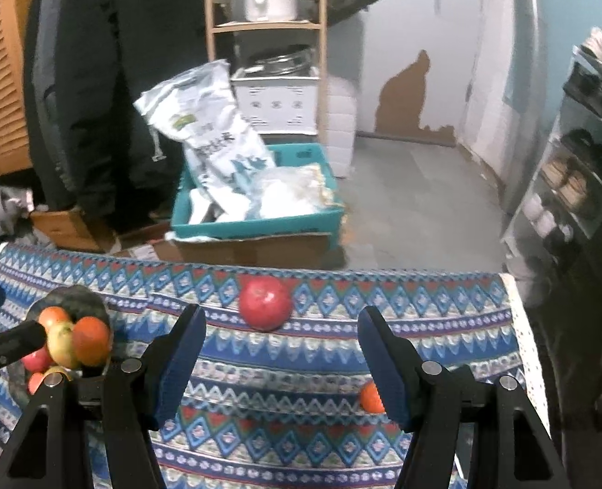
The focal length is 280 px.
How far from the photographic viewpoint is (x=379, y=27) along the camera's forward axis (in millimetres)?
1108

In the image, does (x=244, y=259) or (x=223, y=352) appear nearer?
(x=223, y=352)

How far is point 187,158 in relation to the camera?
54.1cm

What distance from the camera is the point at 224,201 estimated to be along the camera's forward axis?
0.591m

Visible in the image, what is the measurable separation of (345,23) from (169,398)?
108.9 centimetres

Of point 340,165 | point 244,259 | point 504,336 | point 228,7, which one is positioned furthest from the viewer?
point 340,165

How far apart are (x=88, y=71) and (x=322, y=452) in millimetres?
775

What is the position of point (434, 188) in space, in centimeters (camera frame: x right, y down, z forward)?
(65.6, -26.9, 126.8)

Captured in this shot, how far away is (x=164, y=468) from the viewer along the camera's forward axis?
0.737 feet

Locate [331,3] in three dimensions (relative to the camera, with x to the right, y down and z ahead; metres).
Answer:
(0.097, -0.636, 0.552)

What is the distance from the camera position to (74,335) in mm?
267

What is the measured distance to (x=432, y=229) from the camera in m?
1.067

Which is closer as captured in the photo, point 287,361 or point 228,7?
point 287,361

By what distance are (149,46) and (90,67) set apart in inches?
5.58

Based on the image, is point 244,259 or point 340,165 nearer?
point 244,259

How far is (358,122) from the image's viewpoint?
153.9 centimetres

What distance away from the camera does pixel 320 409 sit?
0.311 meters

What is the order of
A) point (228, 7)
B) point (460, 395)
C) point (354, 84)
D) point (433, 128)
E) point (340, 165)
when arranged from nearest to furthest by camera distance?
point (460, 395) < point (228, 7) < point (354, 84) < point (340, 165) < point (433, 128)

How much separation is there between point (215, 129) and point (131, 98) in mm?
213

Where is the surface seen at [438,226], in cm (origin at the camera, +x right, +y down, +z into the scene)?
(56.8, -7.1, 108.1)

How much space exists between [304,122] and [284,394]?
64.9 centimetres

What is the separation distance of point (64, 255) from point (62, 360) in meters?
0.260

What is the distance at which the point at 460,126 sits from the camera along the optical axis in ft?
4.944
